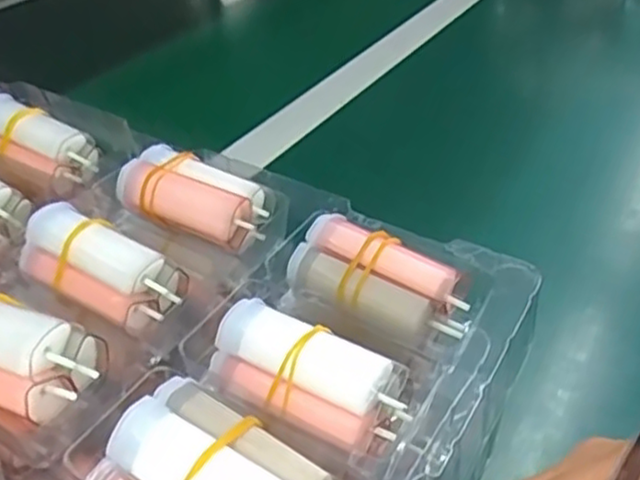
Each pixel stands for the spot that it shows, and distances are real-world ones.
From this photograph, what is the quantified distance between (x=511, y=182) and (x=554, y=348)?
0.73 m

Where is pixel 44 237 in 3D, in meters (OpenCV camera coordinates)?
(-0.112, -0.001, 0.277)

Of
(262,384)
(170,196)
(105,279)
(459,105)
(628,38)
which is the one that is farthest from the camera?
(459,105)

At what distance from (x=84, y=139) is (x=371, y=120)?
30.86 inches

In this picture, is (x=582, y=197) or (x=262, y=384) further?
(x=582, y=197)

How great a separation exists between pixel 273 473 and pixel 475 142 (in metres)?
0.91

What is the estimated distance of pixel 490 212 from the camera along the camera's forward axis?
110.1cm

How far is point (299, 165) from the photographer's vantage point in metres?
1.14

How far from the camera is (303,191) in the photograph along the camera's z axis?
0.31 m

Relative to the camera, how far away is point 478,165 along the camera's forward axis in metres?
1.06

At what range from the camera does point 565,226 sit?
1.06m

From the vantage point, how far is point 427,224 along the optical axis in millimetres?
1137

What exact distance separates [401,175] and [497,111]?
19.4cm

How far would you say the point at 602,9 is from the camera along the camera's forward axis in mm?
858

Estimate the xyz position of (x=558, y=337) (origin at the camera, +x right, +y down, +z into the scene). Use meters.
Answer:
(0.130, 0.053, 0.372)

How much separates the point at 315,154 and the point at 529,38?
395mm

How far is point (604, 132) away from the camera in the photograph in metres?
0.95

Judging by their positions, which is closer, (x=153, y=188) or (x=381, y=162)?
(x=153, y=188)

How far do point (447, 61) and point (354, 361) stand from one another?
0.82 m

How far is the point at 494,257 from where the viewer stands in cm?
27.2

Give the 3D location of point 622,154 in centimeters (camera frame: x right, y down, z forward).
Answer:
(42.6, -12.1, 96.1)

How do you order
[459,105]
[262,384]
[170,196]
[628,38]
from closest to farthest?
[262,384]
[170,196]
[628,38]
[459,105]

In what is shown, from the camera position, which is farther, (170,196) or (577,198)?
(577,198)
